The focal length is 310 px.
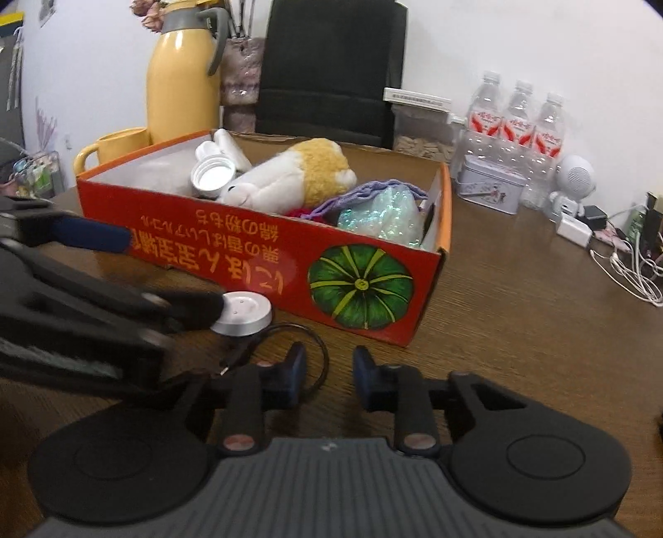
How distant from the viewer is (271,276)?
0.613 ft

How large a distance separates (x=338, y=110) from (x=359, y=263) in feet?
1.379

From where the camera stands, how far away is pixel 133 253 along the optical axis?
233 mm

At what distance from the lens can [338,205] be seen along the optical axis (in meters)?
0.242

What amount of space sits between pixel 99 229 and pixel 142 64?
0.975 meters

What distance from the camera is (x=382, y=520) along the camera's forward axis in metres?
0.036

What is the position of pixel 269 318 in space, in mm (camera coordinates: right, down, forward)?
(-37, 26, 185)

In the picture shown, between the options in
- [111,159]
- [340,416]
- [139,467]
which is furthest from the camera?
[111,159]

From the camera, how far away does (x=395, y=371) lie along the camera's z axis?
97 mm

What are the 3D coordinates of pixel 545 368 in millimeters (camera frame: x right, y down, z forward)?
(156, 67, 177)

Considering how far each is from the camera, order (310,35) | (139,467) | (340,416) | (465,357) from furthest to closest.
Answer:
(310,35) → (465,357) → (340,416) → (139,467)

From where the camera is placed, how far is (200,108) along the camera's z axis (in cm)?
43.7

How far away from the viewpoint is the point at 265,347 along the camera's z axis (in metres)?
0.178

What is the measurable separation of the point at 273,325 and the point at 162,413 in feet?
0.414

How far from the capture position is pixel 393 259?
0.497 feet

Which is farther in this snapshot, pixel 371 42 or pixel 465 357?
pixel 371 42

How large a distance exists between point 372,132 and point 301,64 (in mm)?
188

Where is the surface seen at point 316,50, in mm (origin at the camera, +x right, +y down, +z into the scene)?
(-25, -394, 434)

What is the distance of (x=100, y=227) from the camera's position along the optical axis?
144 mm

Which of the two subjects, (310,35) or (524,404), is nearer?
(524,404)

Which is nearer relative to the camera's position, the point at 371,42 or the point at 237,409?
the point at 237,409

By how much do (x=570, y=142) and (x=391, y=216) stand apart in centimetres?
50.3

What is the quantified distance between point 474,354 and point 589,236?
0.371 metres
